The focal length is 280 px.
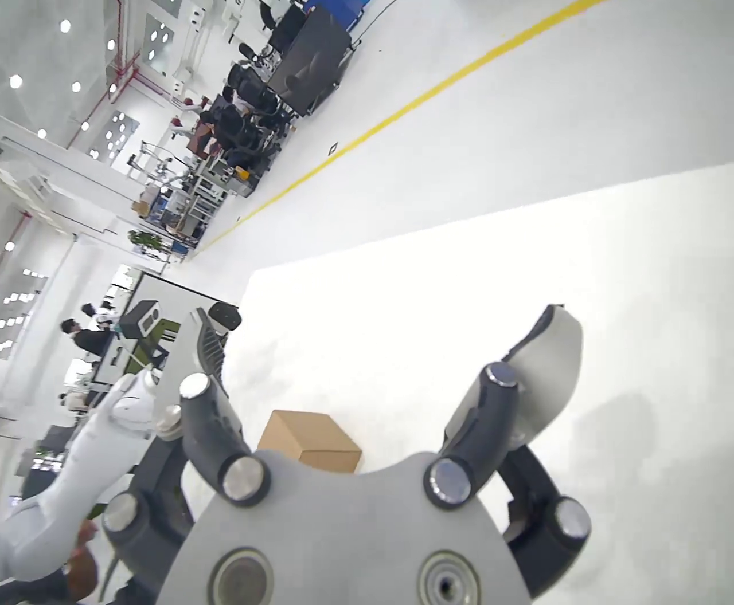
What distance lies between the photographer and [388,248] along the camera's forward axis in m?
0.404

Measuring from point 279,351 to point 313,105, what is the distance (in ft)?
11.156

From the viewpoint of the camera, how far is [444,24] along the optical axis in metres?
1.935

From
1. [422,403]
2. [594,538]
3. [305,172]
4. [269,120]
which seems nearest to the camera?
[594,538]

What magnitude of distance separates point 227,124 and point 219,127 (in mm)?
89

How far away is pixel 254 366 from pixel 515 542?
57.9 cm

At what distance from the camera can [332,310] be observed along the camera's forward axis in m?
0.448

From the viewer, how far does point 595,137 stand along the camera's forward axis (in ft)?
2.774

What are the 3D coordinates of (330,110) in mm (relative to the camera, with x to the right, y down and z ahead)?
(-333, -1820, 2796)

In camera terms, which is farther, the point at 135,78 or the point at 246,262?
the point at 135,78

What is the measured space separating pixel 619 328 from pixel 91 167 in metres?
5.657

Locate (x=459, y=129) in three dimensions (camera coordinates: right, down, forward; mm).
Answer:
(493, -794, 1368)

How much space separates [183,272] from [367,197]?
4.028 meters

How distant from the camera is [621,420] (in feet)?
0.527

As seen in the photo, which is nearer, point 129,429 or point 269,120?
point 129,429

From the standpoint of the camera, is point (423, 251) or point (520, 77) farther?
point (520, 77)

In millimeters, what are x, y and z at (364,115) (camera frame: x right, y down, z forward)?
(15, -1383, 2194)

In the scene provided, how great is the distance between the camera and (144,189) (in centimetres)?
396.9

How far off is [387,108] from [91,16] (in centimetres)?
485.2

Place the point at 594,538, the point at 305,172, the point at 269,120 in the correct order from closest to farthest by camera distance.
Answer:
the point at 594,538 < the point at 305,172 < the point at 269,120

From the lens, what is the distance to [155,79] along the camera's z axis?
14.269 feet

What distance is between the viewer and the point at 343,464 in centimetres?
28.7

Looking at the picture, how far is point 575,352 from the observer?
0.265 feet
